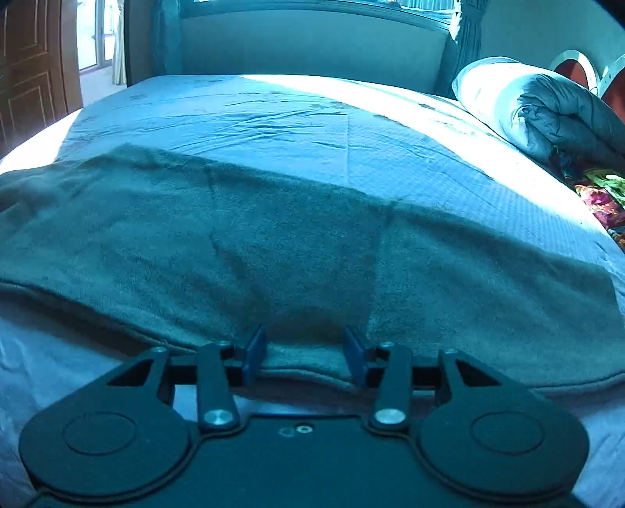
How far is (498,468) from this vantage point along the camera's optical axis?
0.116 feet

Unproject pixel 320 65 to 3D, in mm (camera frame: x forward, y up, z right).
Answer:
(1321, 1098, 78)

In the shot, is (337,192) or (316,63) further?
(316,63)

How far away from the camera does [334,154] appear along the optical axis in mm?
345

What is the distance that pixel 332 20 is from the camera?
1168 millimetres

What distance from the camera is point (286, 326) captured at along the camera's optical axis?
15.5 cm

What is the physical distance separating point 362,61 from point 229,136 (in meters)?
1.387

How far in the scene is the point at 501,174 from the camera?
1.255 ft

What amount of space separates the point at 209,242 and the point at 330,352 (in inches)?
4.53

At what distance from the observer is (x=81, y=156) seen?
365 millimetres

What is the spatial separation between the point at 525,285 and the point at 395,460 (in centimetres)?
20.6

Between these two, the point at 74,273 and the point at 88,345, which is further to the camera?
the point at 74,273

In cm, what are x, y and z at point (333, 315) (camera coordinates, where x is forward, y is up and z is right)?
(16.1, -2.7, 1.5)

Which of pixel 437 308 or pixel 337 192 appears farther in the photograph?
pixel 337 192

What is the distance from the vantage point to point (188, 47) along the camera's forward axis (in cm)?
125.7

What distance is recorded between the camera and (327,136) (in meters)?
0.398

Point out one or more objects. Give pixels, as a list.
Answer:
- rolled white duvet (547, 113)
- colourful cloth (602, 195)

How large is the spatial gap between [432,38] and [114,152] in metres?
1.744
